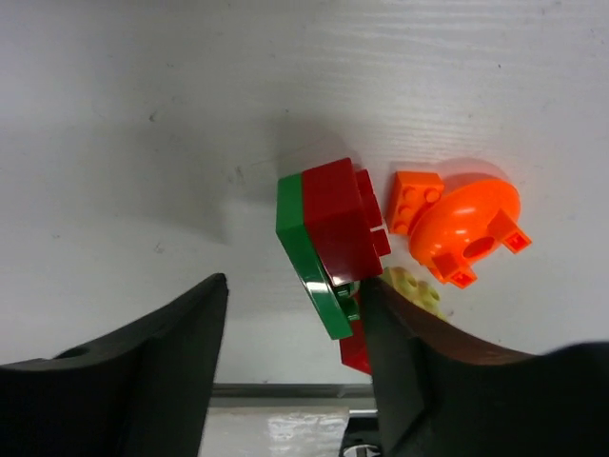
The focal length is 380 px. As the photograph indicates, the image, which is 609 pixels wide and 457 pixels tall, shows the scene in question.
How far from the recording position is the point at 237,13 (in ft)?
0.351

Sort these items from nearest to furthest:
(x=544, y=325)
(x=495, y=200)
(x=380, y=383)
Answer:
(x=380, y=383) < (x=495, y=200) < (x=544, y=325)

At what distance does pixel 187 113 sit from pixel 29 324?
15.5cm

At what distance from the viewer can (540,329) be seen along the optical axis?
21.3cm

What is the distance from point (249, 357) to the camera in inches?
8.73

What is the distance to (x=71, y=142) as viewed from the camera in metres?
0.131

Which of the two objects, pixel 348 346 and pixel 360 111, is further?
pixel 348 346

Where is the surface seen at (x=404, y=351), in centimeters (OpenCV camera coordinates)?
(2.1, 2.6, 8.0)

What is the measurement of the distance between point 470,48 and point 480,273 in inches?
4.18

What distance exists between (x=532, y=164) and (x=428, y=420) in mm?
115

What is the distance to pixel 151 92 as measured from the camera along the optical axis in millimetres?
121

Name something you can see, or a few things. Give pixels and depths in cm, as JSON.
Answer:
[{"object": "red-and-green brick", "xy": [333, 238], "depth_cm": 11.8}]

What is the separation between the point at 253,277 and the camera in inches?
6.98

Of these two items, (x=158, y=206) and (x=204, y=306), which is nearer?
(x=204, y=306)

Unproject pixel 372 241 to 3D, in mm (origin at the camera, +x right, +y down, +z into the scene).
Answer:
(21, 3, 121)

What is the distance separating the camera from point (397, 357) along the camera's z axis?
87 millimetres

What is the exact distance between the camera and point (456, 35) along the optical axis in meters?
0.112
